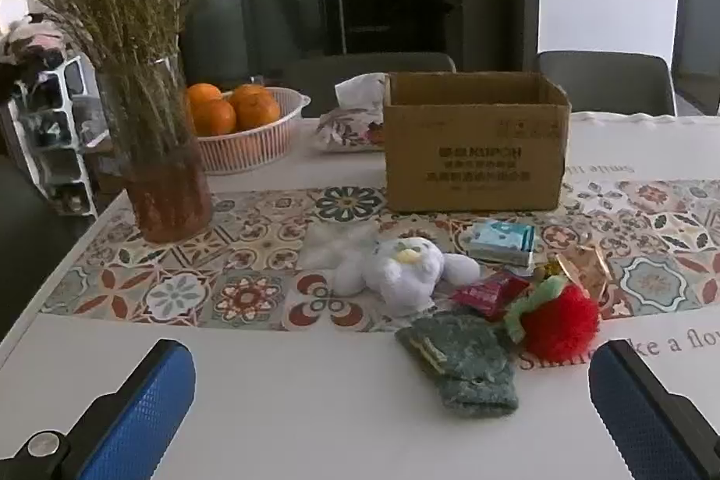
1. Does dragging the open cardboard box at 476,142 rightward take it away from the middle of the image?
yes
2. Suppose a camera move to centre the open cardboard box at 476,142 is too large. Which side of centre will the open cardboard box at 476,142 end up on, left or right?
left
